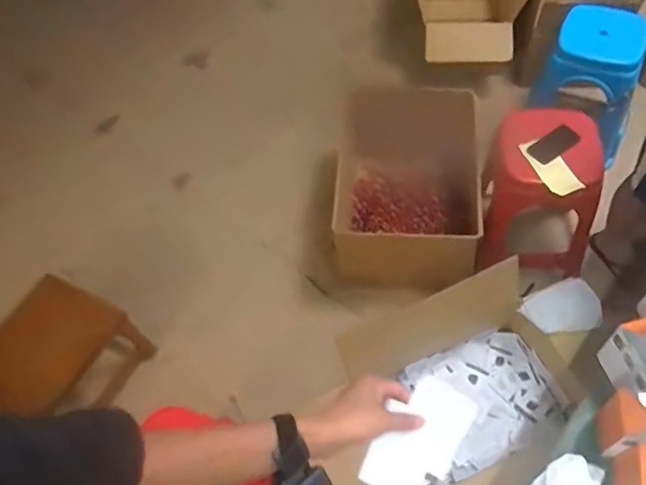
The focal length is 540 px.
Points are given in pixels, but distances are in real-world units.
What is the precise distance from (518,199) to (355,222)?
1.787 ft

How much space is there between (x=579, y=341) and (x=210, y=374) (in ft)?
3.510

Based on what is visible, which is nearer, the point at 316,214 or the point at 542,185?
the point at 542,185

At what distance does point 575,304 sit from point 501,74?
1.060 m

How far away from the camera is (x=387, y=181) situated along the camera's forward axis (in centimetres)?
187.2

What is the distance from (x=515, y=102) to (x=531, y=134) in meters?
0.727

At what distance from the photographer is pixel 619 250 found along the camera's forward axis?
1.614 m

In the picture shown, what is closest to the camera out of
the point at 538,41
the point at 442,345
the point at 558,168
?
the point at 558,168

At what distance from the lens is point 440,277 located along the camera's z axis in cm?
157.7

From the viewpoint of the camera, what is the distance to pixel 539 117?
1.442m

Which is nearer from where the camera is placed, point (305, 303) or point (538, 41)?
point (305, 303)

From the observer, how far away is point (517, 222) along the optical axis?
5.464ft

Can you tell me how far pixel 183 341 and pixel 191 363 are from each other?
0.075m

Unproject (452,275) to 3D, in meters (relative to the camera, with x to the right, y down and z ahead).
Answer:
(0.380, 0.096, 1.561)

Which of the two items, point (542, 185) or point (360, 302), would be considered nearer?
point (542, 185)

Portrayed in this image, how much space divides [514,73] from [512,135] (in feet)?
2.378

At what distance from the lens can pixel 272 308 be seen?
1710 mm

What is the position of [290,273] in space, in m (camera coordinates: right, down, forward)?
(-0.100, 0.098, 1.709)

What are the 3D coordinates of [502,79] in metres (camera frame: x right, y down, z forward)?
(0.687, -0.621, 2.034)

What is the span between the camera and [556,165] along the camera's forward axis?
4.375ft

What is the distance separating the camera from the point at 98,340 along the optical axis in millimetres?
1524

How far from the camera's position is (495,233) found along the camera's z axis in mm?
1489

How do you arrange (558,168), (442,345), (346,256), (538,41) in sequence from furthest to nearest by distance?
(538,41) > (346,256) > (442,345) > (558,168)
